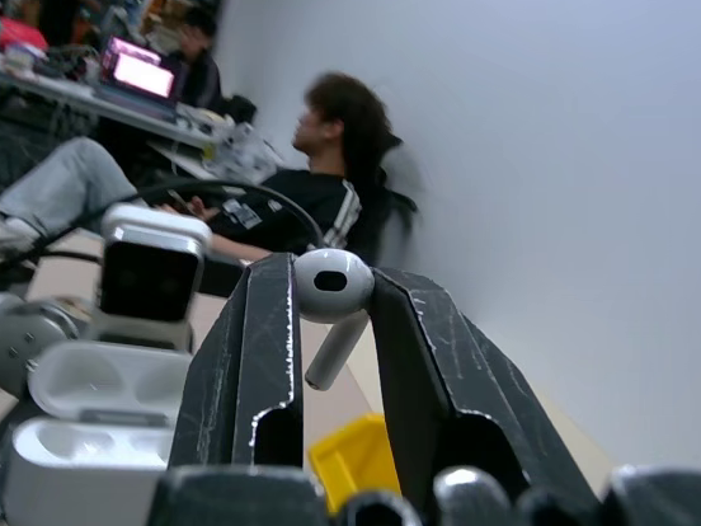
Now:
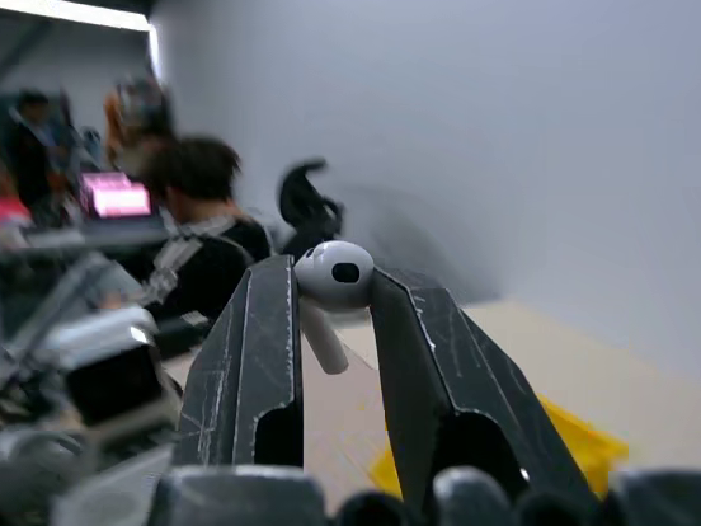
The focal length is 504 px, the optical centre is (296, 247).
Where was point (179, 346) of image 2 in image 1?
[224, 289]
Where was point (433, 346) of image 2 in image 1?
on the gripper
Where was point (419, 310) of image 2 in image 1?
on the gripper
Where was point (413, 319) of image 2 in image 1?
on the gripper
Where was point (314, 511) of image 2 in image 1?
on the gripper
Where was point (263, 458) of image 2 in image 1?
on the gripper
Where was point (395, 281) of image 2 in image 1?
on the gripper
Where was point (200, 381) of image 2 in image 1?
on the gripper
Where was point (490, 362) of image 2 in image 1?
on the gripper
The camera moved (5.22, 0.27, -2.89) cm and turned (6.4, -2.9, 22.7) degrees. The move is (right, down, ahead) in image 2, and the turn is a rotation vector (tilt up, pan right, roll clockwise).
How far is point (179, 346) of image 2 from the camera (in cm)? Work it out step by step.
Same point in image 1: (224, 289)
Lens distortion: small
Corrected for the turn = (224, 289) rotated by (-6.4, 2.9, -22.7) degrees = (281, 365)
Disparity in x = 281 - 179 = 102 px
Pixels from centre = 281 - 296 = -15 px
Depth = (focal length * move right - pixels from centre * move ahead) / disparity = (504 * 5.22 - (-15) * (-2.89)) / 102 = (2630.88 - 43.35) / 102 = 2587.53 / 102 = 25.4 cm
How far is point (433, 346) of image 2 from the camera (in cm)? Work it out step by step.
Same point in image 1: it moves with the camera, so can't triangulate
Estimated depth ≈ 6.7 cm
